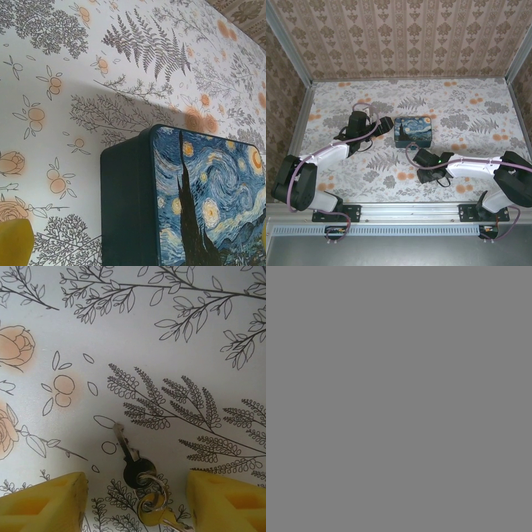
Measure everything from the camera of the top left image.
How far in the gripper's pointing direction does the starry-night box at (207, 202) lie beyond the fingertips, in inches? 3.1 inches
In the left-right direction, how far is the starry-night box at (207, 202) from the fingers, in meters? right: 0.050 meters
